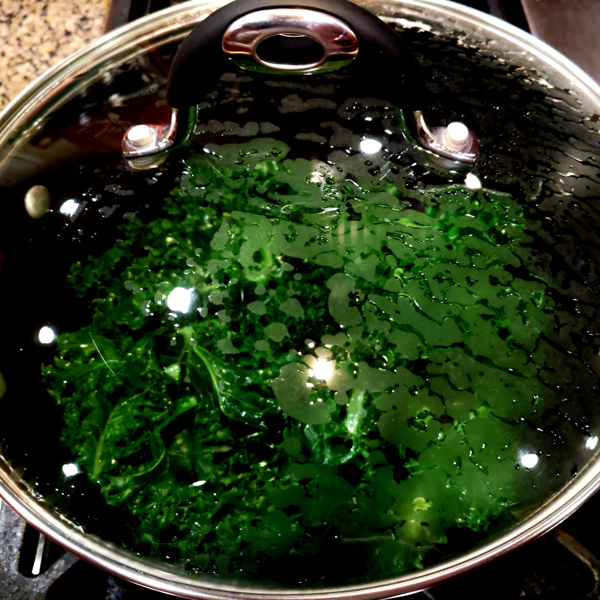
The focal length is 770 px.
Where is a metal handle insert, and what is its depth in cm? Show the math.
Location: (288, 34)
Opposite edges: (223, 38), (357, 41)
Apparent size = sqrt((357 - 223)**2 + (41 - 38)**2) = 134 px
Actual size ~ 5.0 cm
Depth = focal length * actual size / apparent size = 770 * 5.0 / 134 = 28.7 cm
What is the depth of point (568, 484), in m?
0.309
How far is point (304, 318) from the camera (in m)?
0.315
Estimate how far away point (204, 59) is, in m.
0.298
